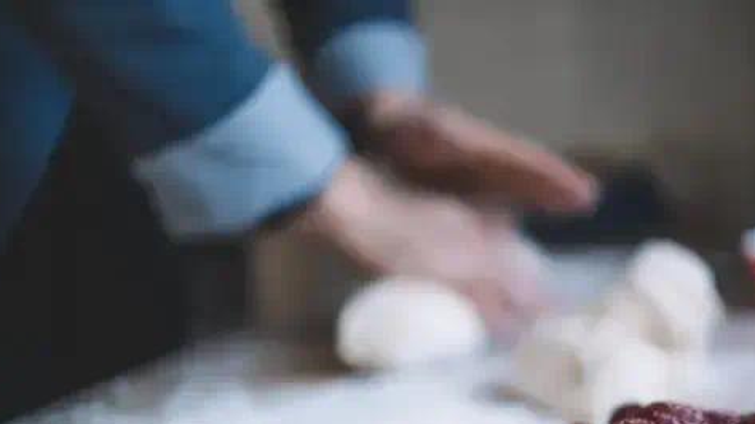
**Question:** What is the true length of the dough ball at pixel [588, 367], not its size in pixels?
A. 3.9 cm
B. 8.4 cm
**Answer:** B. 8.4 cm

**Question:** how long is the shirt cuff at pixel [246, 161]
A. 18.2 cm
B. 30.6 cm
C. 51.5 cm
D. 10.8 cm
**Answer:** D. 10.8 cm

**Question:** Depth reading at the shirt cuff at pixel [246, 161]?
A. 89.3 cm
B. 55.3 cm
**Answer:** A. 89.3 cm

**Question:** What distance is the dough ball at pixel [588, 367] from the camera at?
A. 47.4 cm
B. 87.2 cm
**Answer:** B. 87.2 cm

